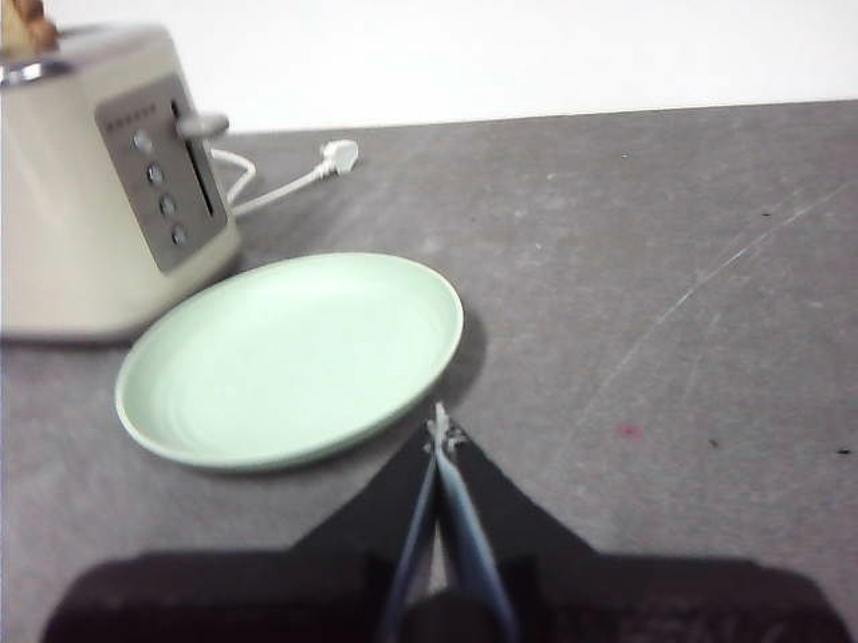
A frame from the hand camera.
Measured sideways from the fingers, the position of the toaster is 20 cm to the left.
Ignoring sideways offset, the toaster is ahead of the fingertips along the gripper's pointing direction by 24 cm.
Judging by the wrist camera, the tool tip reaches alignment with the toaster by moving up.
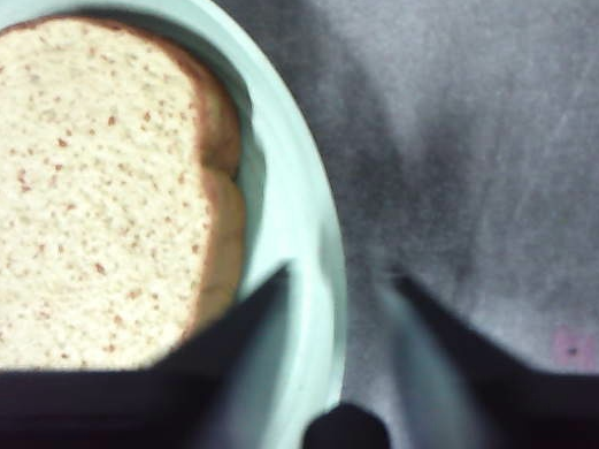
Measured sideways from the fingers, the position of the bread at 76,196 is 8 cm to the left.
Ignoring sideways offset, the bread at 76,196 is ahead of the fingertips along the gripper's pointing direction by 3 cm.
